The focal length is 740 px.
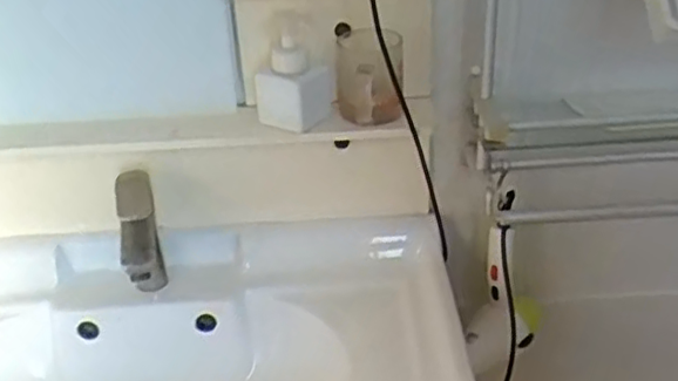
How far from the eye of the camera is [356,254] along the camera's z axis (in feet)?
3.238

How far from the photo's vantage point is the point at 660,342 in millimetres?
1219

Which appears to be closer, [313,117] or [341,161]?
[313,117]

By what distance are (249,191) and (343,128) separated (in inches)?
7.82

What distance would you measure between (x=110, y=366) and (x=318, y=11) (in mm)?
530

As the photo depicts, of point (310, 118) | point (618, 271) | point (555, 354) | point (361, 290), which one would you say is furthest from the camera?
point (555, 354)

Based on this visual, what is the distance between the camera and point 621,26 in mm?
876

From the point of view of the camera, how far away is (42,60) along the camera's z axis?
3.125 ft

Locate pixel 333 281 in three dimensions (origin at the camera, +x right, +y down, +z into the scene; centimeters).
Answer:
(-0.7, 12.1, 97.9)

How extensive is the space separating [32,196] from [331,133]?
414mm

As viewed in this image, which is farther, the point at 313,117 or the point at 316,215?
the point at 316,215

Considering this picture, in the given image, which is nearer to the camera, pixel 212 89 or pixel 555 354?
pixel 212 89

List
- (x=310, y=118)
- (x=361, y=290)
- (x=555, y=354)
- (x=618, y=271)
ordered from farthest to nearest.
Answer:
(x=555, y=354) > (x=618, y=271) > (x=361, y=290) > (x=310, y=118)

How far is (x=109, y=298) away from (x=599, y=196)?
695 millimetres

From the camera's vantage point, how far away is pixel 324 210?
105.2 cm

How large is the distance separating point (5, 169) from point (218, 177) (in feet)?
0.903

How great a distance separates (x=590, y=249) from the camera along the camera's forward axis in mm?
1074

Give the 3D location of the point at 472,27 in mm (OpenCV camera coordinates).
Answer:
(155, -190, 854)

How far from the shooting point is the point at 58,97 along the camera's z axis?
98.0 centimetres

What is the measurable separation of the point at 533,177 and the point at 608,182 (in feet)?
0.346

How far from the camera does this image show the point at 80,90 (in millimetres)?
977

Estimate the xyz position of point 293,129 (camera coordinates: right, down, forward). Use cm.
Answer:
(-5.3, -7.2, 86.8)

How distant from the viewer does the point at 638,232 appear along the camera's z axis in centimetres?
104.4
